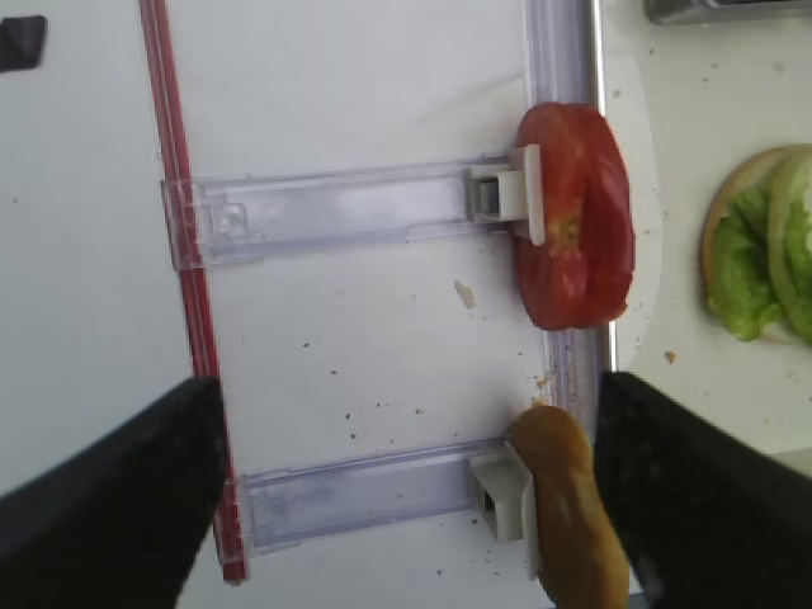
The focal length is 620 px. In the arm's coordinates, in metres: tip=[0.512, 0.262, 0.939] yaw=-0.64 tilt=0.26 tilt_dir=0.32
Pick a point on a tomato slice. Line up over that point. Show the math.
Tomato slice: pixel (576, 275)
Where the gripper would land: (349, 277)
Gap right in the image ≈ 0.085 m
Gap up in the image ≈ 0.007 m
Image right, in the arm's axes = (cos(yaw), sin(yaw)) = (cos(-0.64), sin(-0.64)) = (0.802, -0.597)
Image up, in the arm's axes = (-sin(yaw), cos(yaw)) = (0.597, 0.802)
Move = gap right × image right + gap up × image up = 0.085 × (0.802, -0.597) + 0.007 × (0.597, 0.802) = (0.072, -0.045) m
Target = tip + move = (0.512, 0.262) + (0.072, -0.045) = (0.584, 0.217) m
Distance to move = √(0.072² + (-0.045)²) = 0.085 m
Already lined up (within 0.02 m)? 0.085 ≥ 0.02, so no
